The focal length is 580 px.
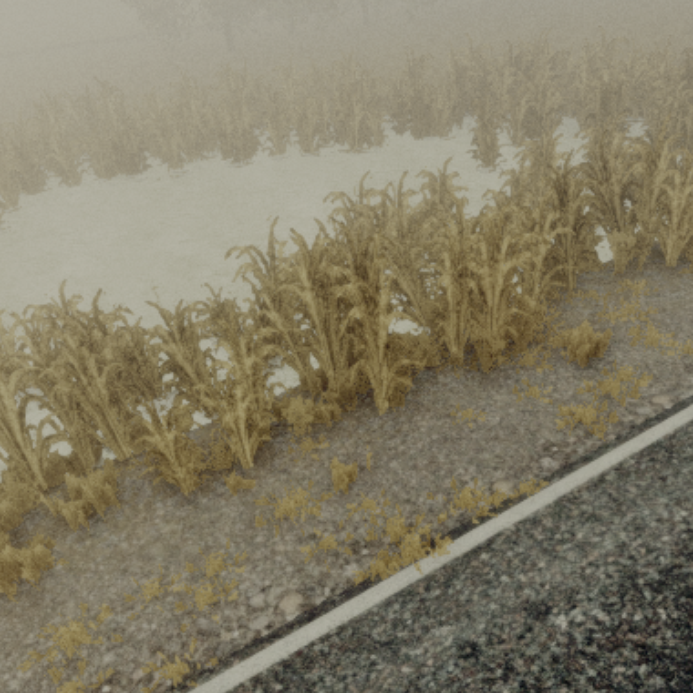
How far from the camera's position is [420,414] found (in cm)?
678

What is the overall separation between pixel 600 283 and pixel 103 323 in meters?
7.20

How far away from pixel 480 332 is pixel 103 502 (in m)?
4.65

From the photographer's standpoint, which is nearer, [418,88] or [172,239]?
[172,239]

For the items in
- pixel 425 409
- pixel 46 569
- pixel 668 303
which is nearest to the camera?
pixel 46 569

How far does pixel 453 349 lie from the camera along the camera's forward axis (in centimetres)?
753

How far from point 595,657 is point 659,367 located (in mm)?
4270

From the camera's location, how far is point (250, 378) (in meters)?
6.17

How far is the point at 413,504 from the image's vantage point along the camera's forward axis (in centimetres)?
561

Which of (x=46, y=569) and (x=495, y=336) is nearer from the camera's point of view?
(x=46, y=569)

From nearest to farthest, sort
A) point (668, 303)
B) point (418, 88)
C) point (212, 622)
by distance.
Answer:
point (212, 622) → point (668, 303) → point (418, 88)

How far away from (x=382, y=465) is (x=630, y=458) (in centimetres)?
249

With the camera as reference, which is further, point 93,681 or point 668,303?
point 668,303

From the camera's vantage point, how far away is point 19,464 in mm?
6309

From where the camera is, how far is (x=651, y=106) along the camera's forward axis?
1647 cm

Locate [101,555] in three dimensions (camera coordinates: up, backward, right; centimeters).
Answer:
(-203, -549, -235)

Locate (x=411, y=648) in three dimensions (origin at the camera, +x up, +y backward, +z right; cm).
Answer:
(-228, -413, 49)

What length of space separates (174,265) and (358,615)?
1046 cm

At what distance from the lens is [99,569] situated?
5.34 meters

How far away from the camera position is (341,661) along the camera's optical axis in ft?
13.5

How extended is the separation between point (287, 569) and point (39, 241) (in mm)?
13279
